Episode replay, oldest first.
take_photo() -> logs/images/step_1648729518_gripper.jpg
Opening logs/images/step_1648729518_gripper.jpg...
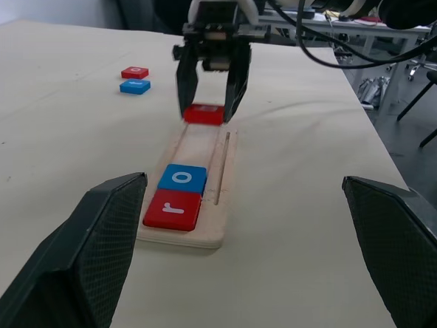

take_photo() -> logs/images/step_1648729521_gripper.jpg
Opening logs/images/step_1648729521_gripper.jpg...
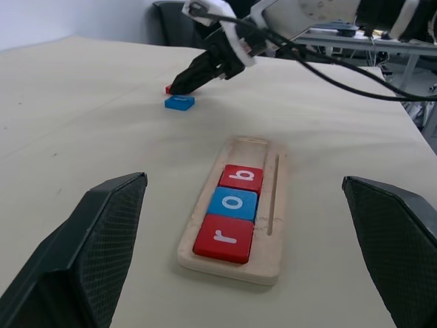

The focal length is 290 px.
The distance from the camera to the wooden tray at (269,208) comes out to 22.8 centimeters.
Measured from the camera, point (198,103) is 44.2 centimeters away.
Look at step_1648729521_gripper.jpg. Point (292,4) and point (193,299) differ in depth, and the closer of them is point (193,299).
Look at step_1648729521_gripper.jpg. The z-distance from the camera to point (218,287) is 17.5 centimeters.
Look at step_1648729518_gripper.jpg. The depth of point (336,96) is 45.7 centimeters.
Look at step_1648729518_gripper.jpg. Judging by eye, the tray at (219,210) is 21.4 centimeters from the camera.
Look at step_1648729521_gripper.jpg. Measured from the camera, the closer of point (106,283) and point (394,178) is point (106,283).
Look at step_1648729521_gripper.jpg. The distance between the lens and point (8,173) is 27.3 centimeters.
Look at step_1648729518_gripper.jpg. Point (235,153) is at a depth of 29.6 centimeters.
